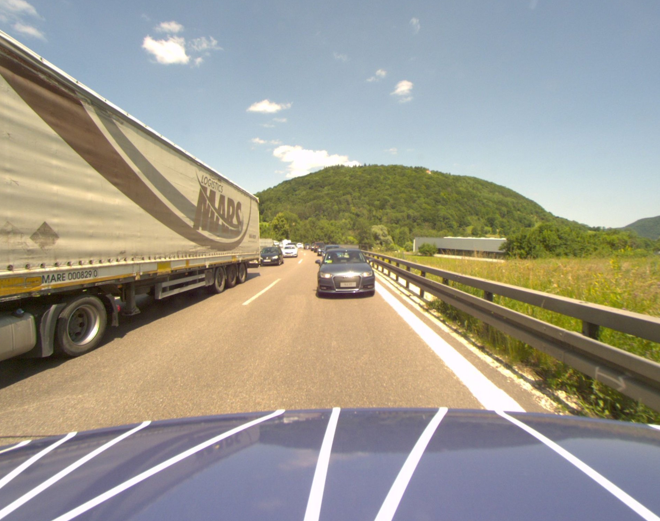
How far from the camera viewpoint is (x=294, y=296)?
10.3 metres

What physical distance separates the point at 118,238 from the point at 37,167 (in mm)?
1718

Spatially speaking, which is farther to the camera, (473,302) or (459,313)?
(473,302)

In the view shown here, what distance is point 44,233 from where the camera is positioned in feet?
13.7

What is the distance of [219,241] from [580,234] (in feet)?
274

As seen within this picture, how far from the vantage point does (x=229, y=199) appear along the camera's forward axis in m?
11.5

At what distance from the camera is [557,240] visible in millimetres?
61108

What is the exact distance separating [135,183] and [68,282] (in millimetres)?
2357

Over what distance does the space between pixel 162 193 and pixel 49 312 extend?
3.40 m

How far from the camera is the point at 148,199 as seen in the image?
6468mm

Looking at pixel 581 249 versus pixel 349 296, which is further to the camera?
pixel 581 249

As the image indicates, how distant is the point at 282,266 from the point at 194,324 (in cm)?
1663

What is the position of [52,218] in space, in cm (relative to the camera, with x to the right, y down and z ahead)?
(-372, -57, 429)

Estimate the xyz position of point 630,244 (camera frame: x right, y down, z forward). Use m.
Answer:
(74.67, -3.93, 76.88)

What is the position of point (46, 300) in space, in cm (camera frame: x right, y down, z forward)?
(-366, 51, 417)

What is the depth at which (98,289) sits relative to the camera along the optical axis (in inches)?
202

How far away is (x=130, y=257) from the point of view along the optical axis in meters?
5.90

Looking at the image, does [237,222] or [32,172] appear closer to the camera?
[32,172]

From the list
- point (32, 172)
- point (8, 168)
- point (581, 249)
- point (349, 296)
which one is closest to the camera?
point (8, 168)

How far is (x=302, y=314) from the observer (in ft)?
25.3

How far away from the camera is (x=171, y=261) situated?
7.32 metres

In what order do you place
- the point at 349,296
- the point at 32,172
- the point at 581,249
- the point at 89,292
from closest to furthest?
1. the point at 32,172
2. the point at 89,292
3. the point at 349,296
4. the point at 581,249

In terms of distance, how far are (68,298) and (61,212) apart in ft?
3.91
